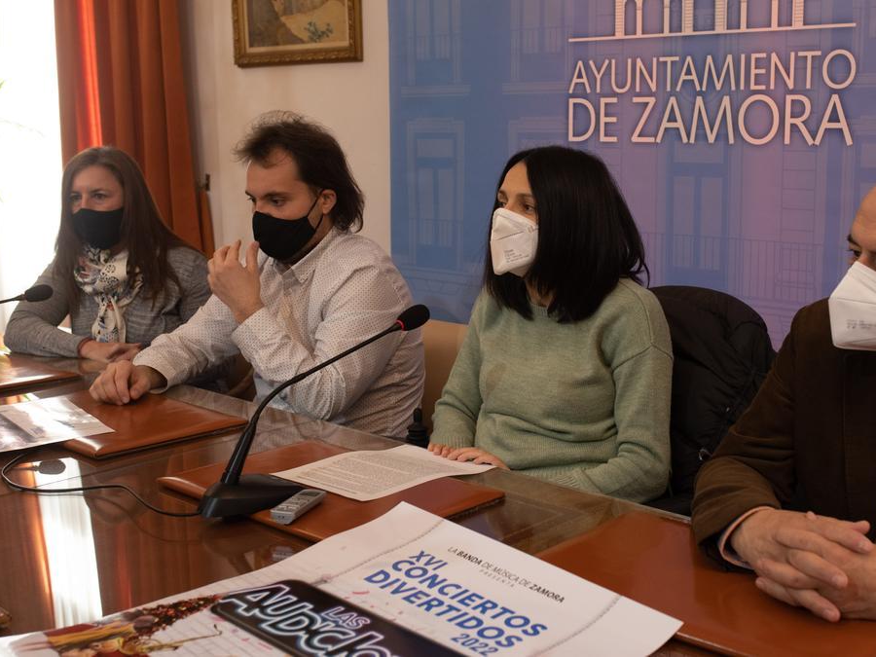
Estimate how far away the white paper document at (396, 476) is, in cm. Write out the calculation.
Opposite edges: (273, 473), (492, 466)
Physical size across the line of sight ~ 32.8 cm
Size in the image = sqrt((492 - 273)**2 + (473 - 466)**2) = 219 px
Focal length ~ 1000 px
Distance from the camera = focal length * physical size / size in the image = 1000 * 32.8 / 219 = 149.8 cm
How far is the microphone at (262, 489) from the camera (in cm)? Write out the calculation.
Opposite edges: (200, 514), (427, 308)
Physical size across the line of sight ~ 41.1 cm
Size in the image = sqrt((427 - 200)**2 + (514 - 308)**2) = 307 px
Distance from the camera = focal length * physical size / size in the image = 1000 * 41.1 / 307 = 133.9 cm
